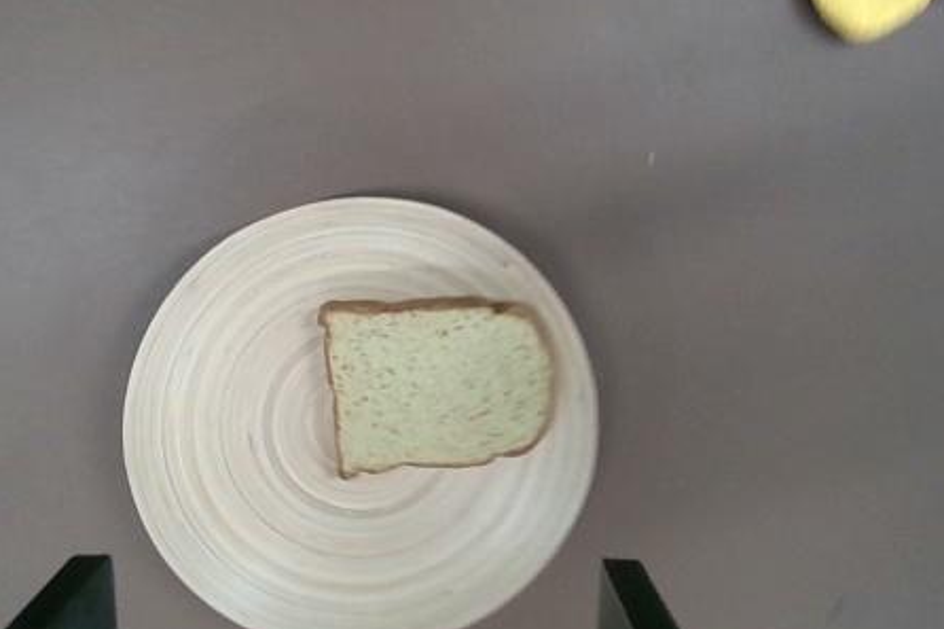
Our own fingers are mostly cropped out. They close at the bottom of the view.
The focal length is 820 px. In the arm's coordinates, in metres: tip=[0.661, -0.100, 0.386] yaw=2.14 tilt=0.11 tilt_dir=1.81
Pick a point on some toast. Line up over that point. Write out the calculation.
Toast: at (434, 386)
Spot straight below the gripper: (335, 329)
Error right in the picture ≈ 0.061 m
Error up in the picture ≈ -0.039 m
Picture right, in the arm's axes = (cos(yaw), sin(yaw)) = (cos(2.14), sin(2.14)) = (-0.539, 0.842)
Picture up, in the arm's axes = (-sin(yaw), cos(yaw)) = (-0.842, -0.539)
Move = error right × picture right + error up × picture up = 0.061 × (-0.539, 0.842) + (-0.039) × (-0.842, -0.539) = (0.000, 0.072) m
Target = tip + move = (0.661, -0.100) + (0.000, 0.072) = (0.661, -0.028) m
Length of the move = √(0.000² + 0.072²) = 0.072 m
Already lined up (within 0.02 m)? 0.072 ≥ 0.02, so no
